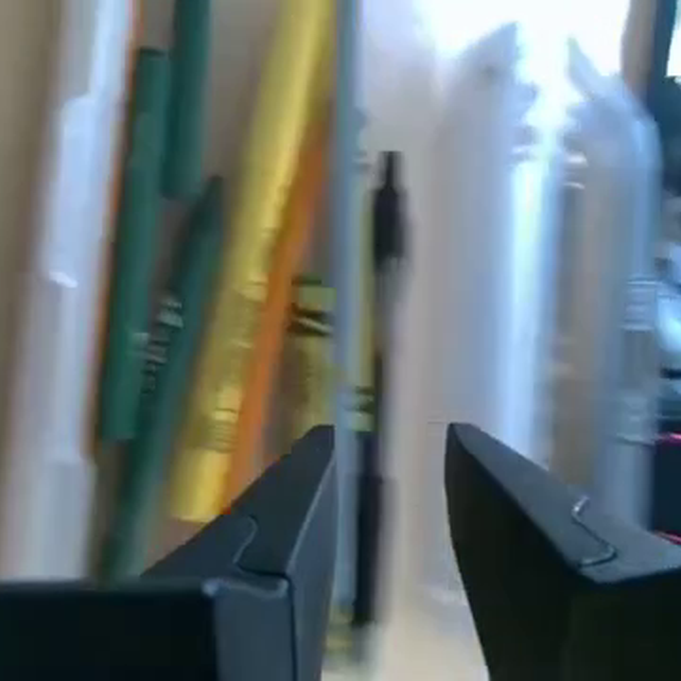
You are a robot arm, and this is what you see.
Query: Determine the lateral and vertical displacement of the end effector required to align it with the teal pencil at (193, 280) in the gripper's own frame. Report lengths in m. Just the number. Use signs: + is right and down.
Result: -0.039, -0.023
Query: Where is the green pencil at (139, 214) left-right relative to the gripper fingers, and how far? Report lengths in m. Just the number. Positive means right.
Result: -0.047
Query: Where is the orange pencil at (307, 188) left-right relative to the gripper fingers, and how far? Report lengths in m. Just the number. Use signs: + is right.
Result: -0.016
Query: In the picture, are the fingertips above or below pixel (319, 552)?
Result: Above
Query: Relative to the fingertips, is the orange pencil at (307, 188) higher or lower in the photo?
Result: Higher
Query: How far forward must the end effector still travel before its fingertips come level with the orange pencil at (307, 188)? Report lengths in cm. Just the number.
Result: 5.3
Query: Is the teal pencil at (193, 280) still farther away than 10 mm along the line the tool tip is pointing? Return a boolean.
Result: True
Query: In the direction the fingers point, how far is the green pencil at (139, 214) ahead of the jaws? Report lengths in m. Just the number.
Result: 0.021
